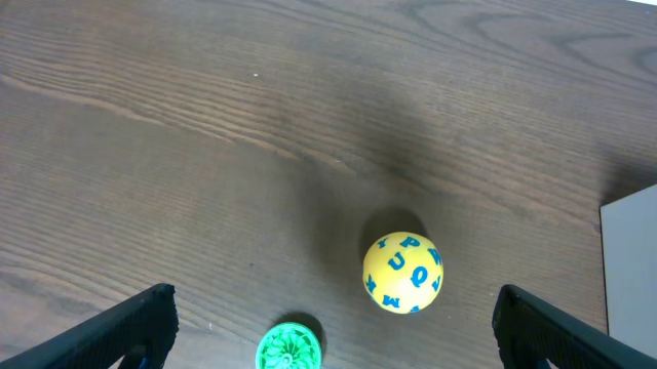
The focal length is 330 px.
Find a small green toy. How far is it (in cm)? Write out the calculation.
Position in the image: (288, 347)
Edges: (259, 345), (319, 345)
Apparent span = 319 - 259 = 60 px
Physical span: about 4.8 cm
Distance from the camera = focal length * physical span / apparent span = 330 * 4.8 / 60 = 26.4 cm
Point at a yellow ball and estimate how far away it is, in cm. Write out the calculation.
Position in the image: (402, 264)
Edges: (403, 232), (403, 313)
Apparent span = 313 - 232 = 81 px
Physical span: about 6.2 cm
Distance from the camera = focal length * physical span / apparent span = 330 * 6.2 / 81 = 25.3 cm
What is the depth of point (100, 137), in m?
0.365
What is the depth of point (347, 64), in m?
0.403
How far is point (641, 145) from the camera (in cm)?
36.1
